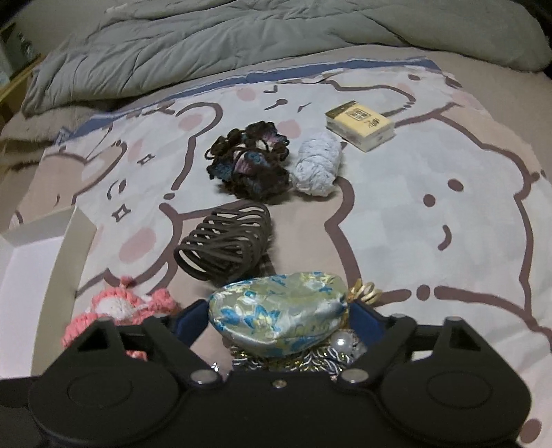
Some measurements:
Measure the straight-line distance from the spot at pixel 124,56 to the spot at pixel 323,134. (in millimetres) Roughly is fine. Write numbers in words.
six hundred seventeen millimetres
Measure the straight-line distance from the spot at pixel 202,85 to the spot at pixel 368,294. (in millimetres) Roughly is fine. Write numbers in words.
five hundred seven millimetres
Measure the straight-line distance from the spot at pixel 84,261 to the spot at pixel 261,71. (in millimetres) Roughly is fine. Write numbers in words.
four hundred sixty-seven millimetres
Compute the depth of the spot at pixel 202,85 in camera coordinates. (in millimetres) Roughly is fine. Write numbers in words.
four hundred fifty millimetres
Tell me which of the spot at pixel 368,294 and the spot at pixel 323,134 sits nearer to the lens.
the spot at pixel 368,294
Verify: the spot at pixel 124,56 has smaller depth from the camera than the spot at pixel 84,261. (Y/N)
N
Camera distance of the spot at pixel 104,311 (millimetres)? Roughly is fine. Write numbers in words.
one hundred sixty-one millimetres
